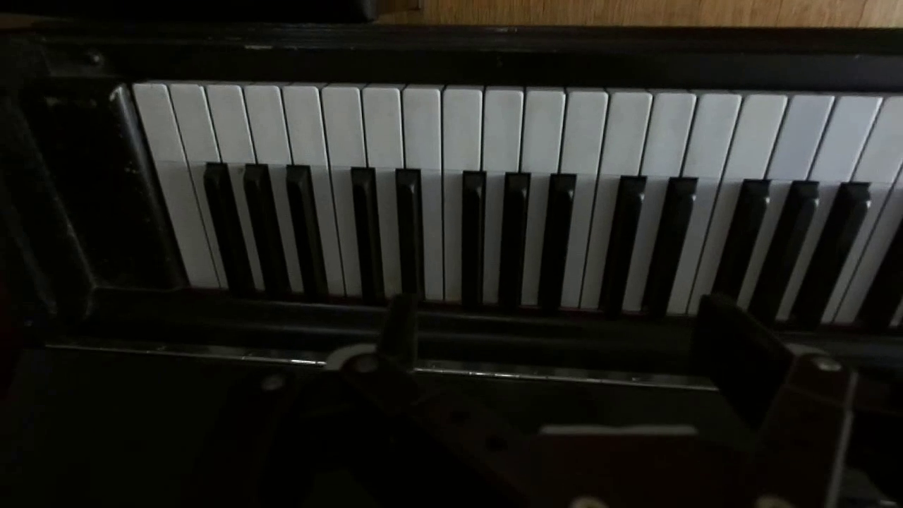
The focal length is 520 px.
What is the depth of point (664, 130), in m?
0.293
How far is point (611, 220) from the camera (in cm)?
32.2
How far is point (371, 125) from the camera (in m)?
0.309
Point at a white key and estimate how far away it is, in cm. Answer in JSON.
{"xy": [152, 94], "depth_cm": 31.2}
